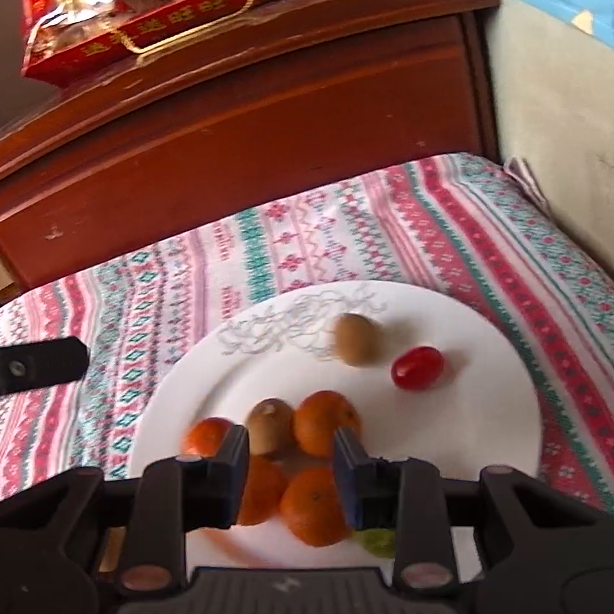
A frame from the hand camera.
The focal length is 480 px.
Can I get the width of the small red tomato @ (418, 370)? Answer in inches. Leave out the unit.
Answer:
1.1
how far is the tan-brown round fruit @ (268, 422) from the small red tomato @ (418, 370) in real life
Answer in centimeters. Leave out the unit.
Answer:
7.9
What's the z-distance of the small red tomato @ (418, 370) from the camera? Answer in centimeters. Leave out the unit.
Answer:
23.3
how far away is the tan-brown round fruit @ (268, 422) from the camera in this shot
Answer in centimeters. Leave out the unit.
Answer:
22.4
